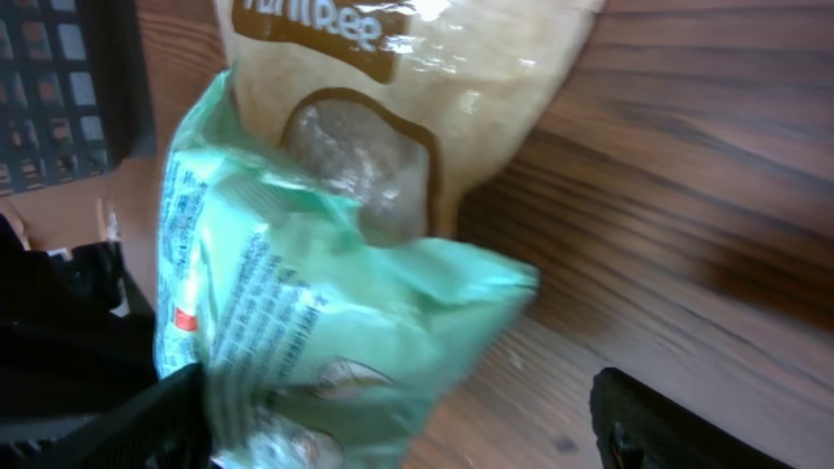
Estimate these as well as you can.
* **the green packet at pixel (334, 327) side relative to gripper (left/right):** left
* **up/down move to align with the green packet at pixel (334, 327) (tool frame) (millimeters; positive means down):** -26
